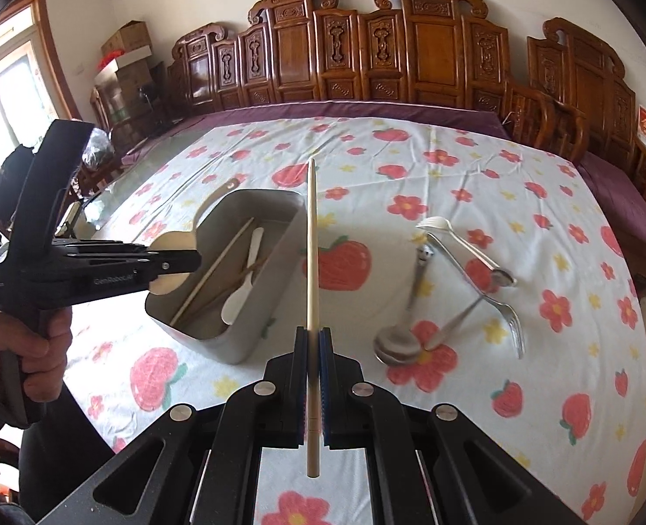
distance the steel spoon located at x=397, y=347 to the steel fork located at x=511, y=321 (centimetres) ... 13
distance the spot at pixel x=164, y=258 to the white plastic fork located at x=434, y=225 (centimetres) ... 29
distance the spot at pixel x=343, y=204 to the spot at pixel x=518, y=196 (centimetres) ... 30
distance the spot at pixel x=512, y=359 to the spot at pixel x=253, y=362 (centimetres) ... 25
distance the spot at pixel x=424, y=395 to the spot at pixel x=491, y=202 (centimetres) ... 31
